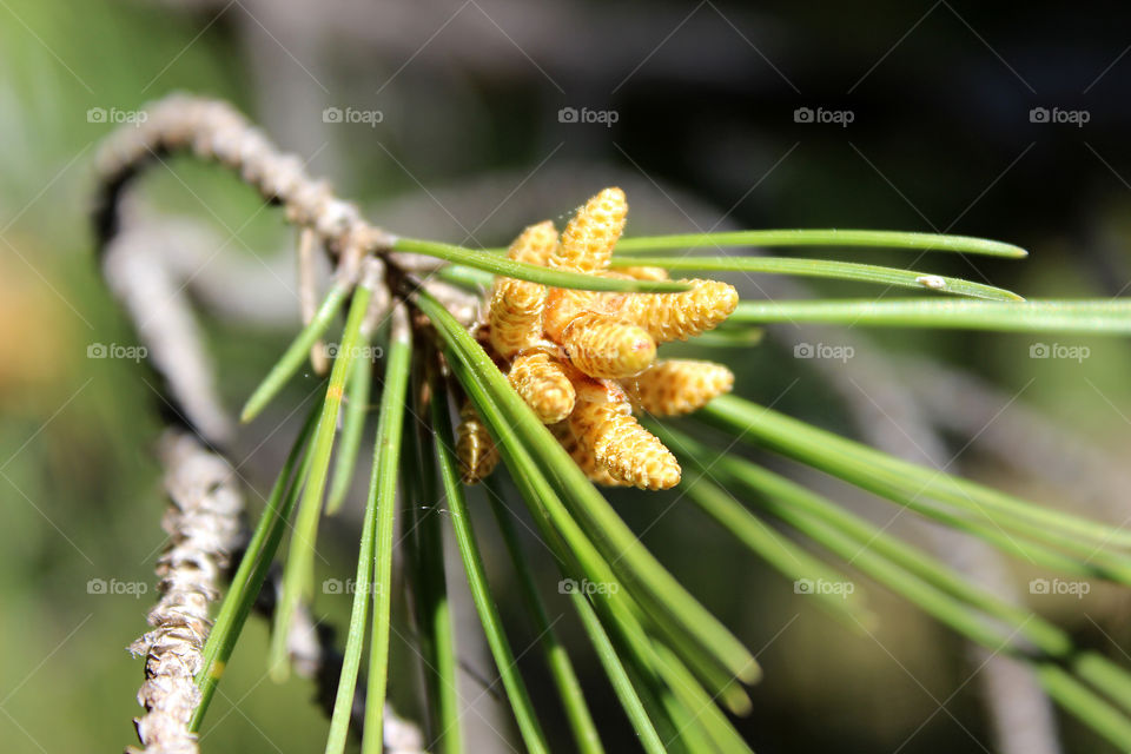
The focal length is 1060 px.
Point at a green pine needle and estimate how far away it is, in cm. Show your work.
Position in the image: (825, 239)
Edges: (623, 239), (1026, 253)
Span in the image = √((1026 − 623)² + (253 − 239)²) = 403 px
Physical span ≈ 3.7 cm
Distance = focal length × physical span ÷ span in the image = 1060 × 3.7 ÷ 403 = 9.7 cm
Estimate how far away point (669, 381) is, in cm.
10.4
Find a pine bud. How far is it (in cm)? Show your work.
Position in the image: (676, 309)
Edges: (606, 310), (738, 303)
Span in the image = √((738 − 606)² + (310 − 303)²) = 132 px
Physical span ≈ 1.2 cm
Distance = focal length × physical span ÷ span in the image = 1060 × 1.2 ÷ 132 = 9.6 cm
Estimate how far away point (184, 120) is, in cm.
13.9
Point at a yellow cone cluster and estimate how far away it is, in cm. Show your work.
Position in the image: (599, 351)
Edges: (577, 210), (615, 483)
Span in the image = √((615 − 577)² + (483 − 210)²) = 276 px
Physical span ≈ 2.6 cm
Distance = focal length × physical span ÷ span in the image = 1060 × 2.6 ÷ 276 = 10.0 cm
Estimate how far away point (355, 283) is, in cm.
11.2
